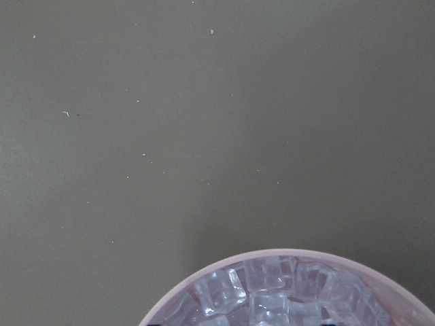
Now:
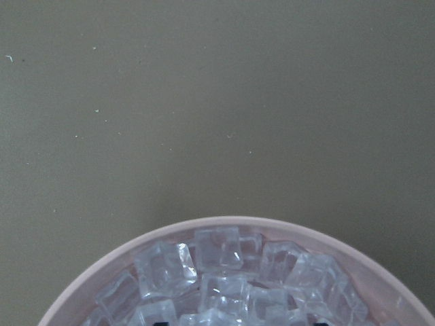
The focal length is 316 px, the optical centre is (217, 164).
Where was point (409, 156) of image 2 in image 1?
[418, 178]
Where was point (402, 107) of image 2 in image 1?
[408, 136]
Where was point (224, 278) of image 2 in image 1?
[268, 296]
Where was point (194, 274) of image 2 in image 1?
[243, 294]
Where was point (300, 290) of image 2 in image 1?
[331, 303]
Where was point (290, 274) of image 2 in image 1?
[322, 290]
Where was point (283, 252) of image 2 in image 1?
[314, 271]
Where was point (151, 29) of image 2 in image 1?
[185, 82]
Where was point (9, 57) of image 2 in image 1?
[66, 112]
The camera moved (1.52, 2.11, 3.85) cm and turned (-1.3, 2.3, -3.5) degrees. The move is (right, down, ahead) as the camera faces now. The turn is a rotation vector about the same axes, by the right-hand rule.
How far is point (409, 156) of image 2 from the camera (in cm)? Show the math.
Same point in image 1: (418, 178)
Lens distortion: small
Corrected for the turn = (418, 178) rotated by (1.3, -2.3, 3.5) degrees = (399, 182)
Shift in y = 182 - 156 = 26 px
Pixels from centre = 182 - 164 = 18 px
Depth = (focal length * move down - pixels from centre * move ahead) / shift = (316 * 2.11 - 18 * 3.85) / 26 = (666.76 - 69.3) / 26 = 597.46 / 26 = 23.0 cm
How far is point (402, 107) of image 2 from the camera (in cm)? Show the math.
Same point in image 1: (408, 136)
Lens distortion: small
Corrected for the turn = (408, 136) rotated by (1.3, -2.3, 3.5) degrees = (393, 141)
Shift in y = 141 - 107 = 34 px
Pixels from centre = 141 - 164 = -23 px
Depth = (focal length * move down - pixels from centre * move ahead) / shift = (316 * 2.11 - (-23) * 3.85) / 34 = (666.76 - (-88.55)) / 34 = 755.31 / 34 = 22.2 cm
